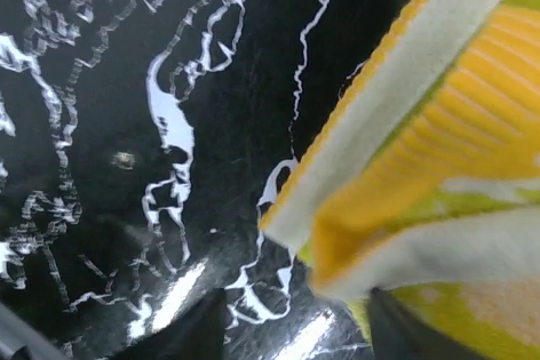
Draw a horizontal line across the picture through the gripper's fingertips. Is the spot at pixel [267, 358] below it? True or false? True
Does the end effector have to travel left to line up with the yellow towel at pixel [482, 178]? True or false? False
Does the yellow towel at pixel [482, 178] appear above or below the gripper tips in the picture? Above
